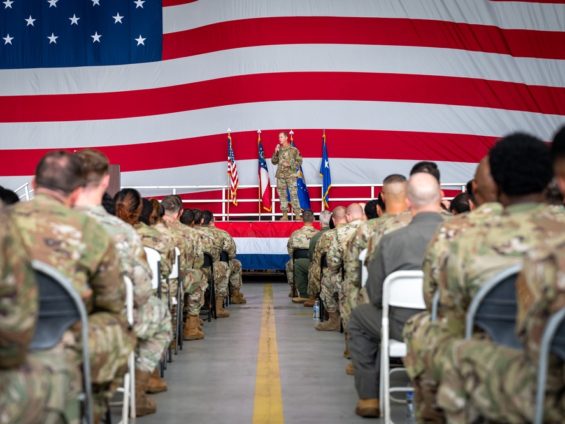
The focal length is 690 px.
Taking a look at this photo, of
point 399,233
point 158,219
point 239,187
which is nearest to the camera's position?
point 399,233

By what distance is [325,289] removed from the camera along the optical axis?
21.9 ft

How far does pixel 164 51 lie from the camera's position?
13708 mm

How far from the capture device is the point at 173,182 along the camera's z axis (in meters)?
13.3

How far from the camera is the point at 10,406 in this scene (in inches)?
63.9

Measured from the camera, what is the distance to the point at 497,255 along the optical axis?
2110 mm

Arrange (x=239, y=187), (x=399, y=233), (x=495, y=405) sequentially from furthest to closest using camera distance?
(x=239, y=187) → (x=399, y=233) → (x=495, y=405)

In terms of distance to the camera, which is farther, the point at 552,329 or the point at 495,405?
the point at 495,405

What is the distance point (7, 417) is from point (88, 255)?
731 mm

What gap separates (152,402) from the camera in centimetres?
366

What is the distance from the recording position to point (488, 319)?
2045mm

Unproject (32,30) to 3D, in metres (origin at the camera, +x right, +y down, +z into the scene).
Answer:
(-5.04, -3.66, 13.86)

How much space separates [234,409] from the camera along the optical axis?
12.2 ft

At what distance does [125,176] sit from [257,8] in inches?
163

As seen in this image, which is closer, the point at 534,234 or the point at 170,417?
the point at 534,234

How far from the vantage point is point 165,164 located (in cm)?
1339

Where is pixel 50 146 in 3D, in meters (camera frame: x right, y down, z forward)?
(-4.56, -1.28, 13.52)

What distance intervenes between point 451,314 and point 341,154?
34.9 ft

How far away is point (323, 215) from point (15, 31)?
818cm

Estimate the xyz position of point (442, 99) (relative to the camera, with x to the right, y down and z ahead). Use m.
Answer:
(2.99, -2.11, 13.00)

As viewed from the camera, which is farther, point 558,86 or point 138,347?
point 558,86

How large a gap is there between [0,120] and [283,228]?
6.33 m

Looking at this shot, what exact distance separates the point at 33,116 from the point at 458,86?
8.27 metres
